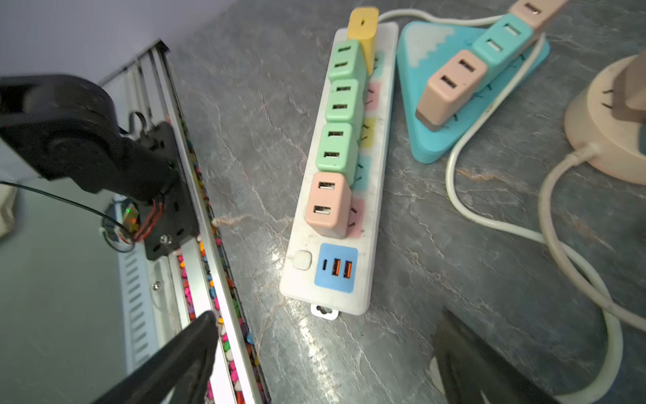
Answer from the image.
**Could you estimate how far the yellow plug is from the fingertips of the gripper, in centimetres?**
23 cm

